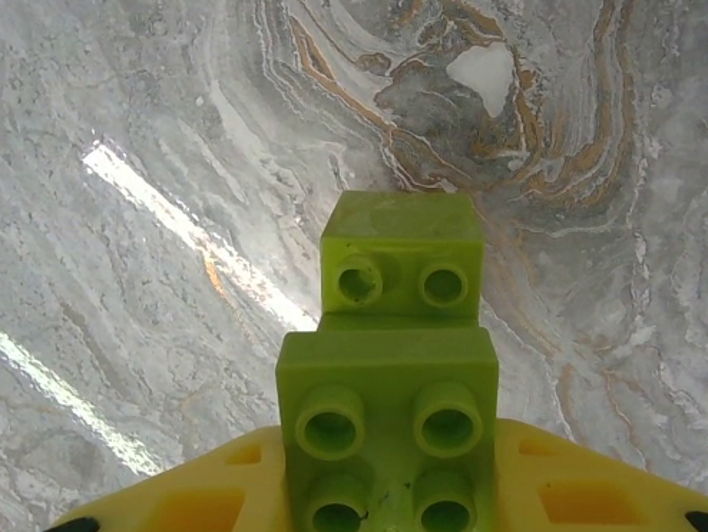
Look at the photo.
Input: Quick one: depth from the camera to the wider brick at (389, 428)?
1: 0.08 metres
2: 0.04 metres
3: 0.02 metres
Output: 1: 0.08 metres
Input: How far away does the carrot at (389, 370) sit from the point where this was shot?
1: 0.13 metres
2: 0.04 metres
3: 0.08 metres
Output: 3: 0.08 metres
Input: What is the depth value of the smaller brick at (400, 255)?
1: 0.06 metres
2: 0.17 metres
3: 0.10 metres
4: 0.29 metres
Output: 3: 0.10 metres
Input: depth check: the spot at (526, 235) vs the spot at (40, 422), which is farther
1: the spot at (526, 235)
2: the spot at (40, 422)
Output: 2: the spot at (40, 422)
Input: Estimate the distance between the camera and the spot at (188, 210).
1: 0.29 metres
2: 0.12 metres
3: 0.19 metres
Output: 3: 0.19 metres
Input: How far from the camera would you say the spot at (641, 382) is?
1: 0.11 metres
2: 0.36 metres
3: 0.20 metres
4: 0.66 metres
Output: 3: 0.20 metres
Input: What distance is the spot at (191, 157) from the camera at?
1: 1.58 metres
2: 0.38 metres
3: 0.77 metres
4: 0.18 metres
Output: 4: 0.18 metres
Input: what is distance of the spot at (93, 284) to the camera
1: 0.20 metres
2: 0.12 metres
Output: 1: 0.20 metres
